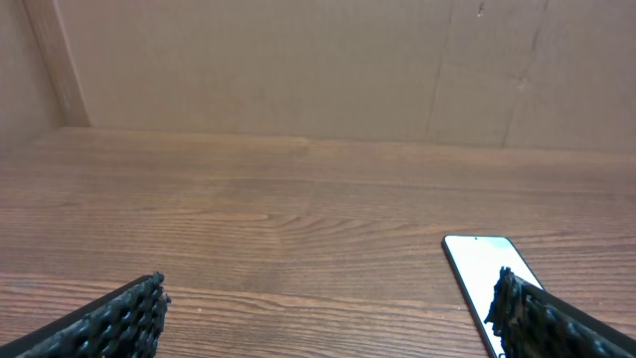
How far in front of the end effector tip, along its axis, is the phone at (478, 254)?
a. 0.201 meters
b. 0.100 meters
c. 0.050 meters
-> a
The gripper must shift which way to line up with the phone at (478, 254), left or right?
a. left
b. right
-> b
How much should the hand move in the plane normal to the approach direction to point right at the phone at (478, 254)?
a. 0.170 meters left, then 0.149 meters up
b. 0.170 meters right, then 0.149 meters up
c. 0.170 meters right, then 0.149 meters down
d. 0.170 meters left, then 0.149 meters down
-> c
